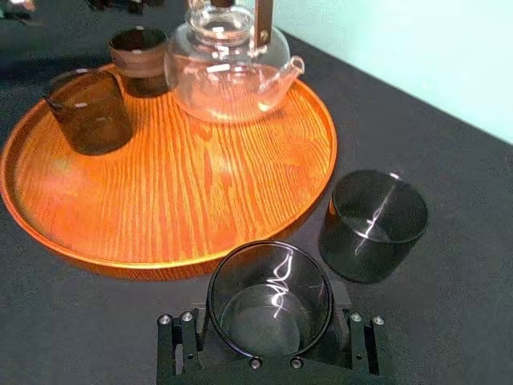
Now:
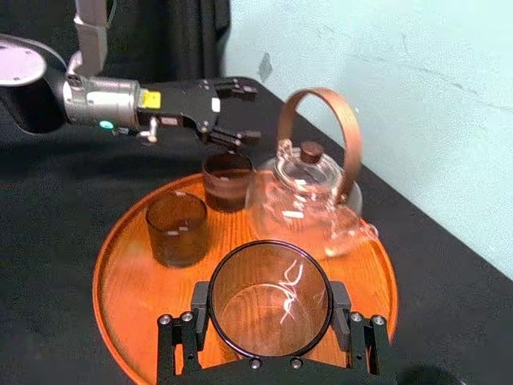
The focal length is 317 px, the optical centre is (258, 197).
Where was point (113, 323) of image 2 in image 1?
[34, 214]
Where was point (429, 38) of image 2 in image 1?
out of view
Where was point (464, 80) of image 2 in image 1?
out of view
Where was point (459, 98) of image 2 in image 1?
out of view
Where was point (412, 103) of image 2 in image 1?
out of view
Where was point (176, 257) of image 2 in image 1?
[97, 141]
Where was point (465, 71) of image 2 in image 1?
out of view
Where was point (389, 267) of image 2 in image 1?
[326, 115]
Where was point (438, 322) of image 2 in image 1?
[378, 154]
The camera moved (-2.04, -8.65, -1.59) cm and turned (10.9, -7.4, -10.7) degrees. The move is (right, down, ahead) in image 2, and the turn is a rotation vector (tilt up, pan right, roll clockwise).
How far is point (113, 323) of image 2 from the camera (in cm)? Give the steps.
In image 1: (34, 214)
Lens distortion: small
Without the rotation = (34, 214) rotated by (-10.9, 7.4, 10.7) degrees = (83, 236)
Disparity in y = 236 - 323 = -87 px
Pixels from centre = 236 - 197 = 39 px
Depth = (focal length × move down - pixels from centre × move ahead) / disparity = (317 × (-8.65) - 39 × (-1.59)) / (-87) = (-2742.05 - (-62.01)) / (-87) = -2680.04 / (-87) = 30.8 cm
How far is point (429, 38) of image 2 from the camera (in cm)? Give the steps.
In image 1: out of view, so can't triangulate
Estimated depth ≈ 40.8 cm
